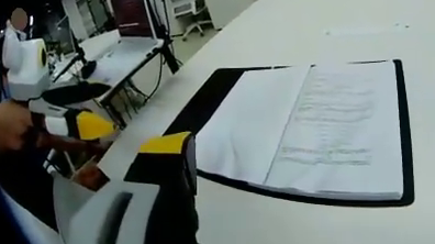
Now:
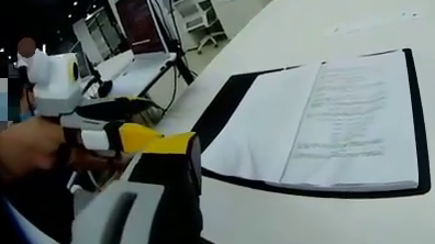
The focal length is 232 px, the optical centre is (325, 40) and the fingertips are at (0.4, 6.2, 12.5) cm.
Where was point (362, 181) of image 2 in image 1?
[347, 189]
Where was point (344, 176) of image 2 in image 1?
[329, 183]
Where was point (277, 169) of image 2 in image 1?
[261, 171]
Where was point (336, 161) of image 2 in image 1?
[322, 167]
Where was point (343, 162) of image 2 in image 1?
[329, 168]
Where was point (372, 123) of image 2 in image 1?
[359, 132]
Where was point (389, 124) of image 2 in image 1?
[376, 134]
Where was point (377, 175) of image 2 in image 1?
[362, 184]
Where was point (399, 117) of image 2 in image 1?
[386, 128]
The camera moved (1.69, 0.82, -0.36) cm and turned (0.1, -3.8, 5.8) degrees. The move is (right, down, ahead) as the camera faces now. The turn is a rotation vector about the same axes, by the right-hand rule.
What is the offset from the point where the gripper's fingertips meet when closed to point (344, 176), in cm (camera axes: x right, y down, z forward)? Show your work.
Match in image 1: (329, 183)
Lens distortion: noticeable, but triangulation still works here
With the camera's turn undone = (329, 183) rotated by (-0.1, 3.8, -5.8) degrees = (359, 182)
Shift in x = 359 - 344 = 15 px
Pixels from centre = 359 - 325 = 34 px
Depth = (focal length * move right - pixels from centre * move ahead) / shift = (232 * 1.69 - 34 * (-0.36)) / 15 = (392.08 - (-12.24)) / 15 = 404.32 / 15 = 27.0 cm
Right of the camera: about 2.5 cm
Down from the camera: about 18.1 cm
From the fingertips = (right, down, depth) - fingertips = (2.5, 18.1, 27.0) - (0.4, 6.2, 12.5) = (2.1, 11.9, 14.5) cm
Is that point where the fingertips would close? no
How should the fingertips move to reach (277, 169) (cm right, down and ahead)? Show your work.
Match in image 1: (261, 171)
Lens distortion: too large to triangulate
Estimated depth: about 29.9 cm
Right of the camera: about -7.1 cm
Down from the camera: about 19.1 cm
From the fingertips = (right, down, depth) - fingertips = (-7.1, 19.1, 29.9) - (0.4, 6.2, 12.5) = (-7.5, 12.9, 17.4) cm
Is that point where the fingertips would close? no
